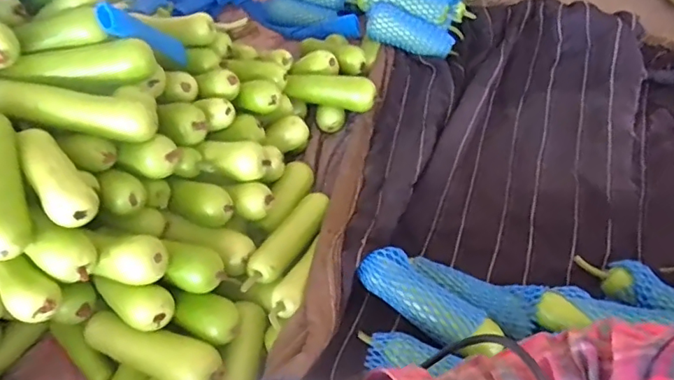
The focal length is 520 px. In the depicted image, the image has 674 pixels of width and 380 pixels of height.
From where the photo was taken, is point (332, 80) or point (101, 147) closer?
point (101, 147)

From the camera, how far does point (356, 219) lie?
0.94 m

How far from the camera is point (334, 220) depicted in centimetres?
93.4

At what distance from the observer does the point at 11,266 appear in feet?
2.49

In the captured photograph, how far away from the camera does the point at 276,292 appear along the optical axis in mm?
852

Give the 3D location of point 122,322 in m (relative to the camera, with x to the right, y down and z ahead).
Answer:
(-0.328, 0.204, 0.806)

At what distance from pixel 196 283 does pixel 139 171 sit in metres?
0.22

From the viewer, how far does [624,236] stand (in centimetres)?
89.2

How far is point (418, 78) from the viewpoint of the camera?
4.012 ft

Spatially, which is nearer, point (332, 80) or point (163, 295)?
point (163, 295)

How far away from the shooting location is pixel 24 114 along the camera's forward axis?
84.4 centimetres

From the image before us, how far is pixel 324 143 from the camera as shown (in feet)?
3.87

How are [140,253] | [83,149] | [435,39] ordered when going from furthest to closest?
[435,39]
[83,149]
[140,253]

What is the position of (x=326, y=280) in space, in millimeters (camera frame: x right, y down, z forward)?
(-17, 144, 828)

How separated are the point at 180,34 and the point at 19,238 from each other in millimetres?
530

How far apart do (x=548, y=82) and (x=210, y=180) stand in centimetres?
76.9

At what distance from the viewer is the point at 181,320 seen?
2.644ft

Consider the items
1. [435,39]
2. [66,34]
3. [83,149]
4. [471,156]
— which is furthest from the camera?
[435,39]

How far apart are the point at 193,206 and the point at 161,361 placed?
0.27m

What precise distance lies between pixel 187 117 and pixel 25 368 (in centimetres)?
50.0

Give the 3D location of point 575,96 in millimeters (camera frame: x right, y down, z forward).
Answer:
(512, -199, 1108)

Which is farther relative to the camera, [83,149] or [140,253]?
[83,149]

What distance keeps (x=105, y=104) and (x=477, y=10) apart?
951mm
